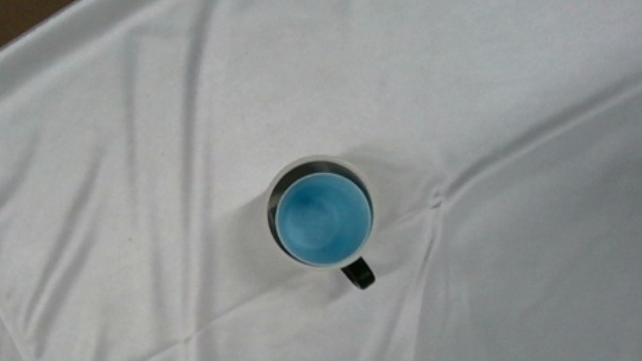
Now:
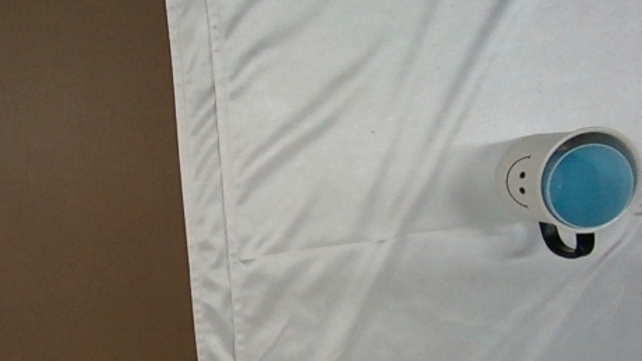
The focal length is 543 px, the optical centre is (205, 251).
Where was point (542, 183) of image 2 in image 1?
[274, 237]
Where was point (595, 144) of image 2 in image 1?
[304, 177]
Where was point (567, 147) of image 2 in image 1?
[278, 193]
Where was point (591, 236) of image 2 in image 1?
[359, 263]
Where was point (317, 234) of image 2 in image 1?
[124, 357]
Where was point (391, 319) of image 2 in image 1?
out of view
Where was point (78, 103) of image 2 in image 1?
out of view
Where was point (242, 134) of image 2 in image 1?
[12, 292]
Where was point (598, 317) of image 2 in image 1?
[453, 325]
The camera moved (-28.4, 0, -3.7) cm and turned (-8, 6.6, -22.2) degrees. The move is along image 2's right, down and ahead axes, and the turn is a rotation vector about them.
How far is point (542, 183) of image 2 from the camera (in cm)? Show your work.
Same point in image 1: (274, 237)
Lens distortion: small
With the camera's turn undone = (274, 237) rotated by (8, -6.6, 22.2) degrees = (228, 178)
Parallax in x = 228 - 542 = -314 px
Pixels from centre = 228 - 205 = 23 px
Depth = (focal length * move right - pixels from centre * move ahead) / parallax = (543 * (-28.4) - 23 * (-3.7)) / (-314) = (-15421.2 - (-85.1)) / (-314) = -15336.1 / (-314) = 48.8 cm
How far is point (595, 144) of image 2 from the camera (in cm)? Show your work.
Same point in image 1: (304, 177)
Lens distortion: small
With the camera's turn undone = (304, 177) rotated by (8, -6.6, 22.2) degrees = (279, 133)
Parallax in x = 279 - 595 = -316 px
Pixels from centre = 279 - 205 = 74 px
Depth = (focal length * move right - pixels from centre * move ahead) / parallax = (543 * (-28.4) - 74 * (-3.7)) / (-316) = (-15421.2 - (-273.8)) / (-316) = -15147.4 / (-316) = 47.9 cm
